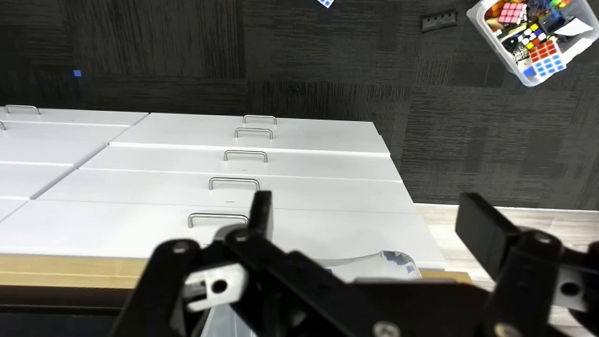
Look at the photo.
> Report the depth value at pixel x=432, y=127.
1.372 meters
> Which is nearer in depth, pixel x=17, y=231 or pixel x=39, y=125?
pixel x=17, y=231
> Report the depth value at pixel x=538, y=26.
1.125 meters
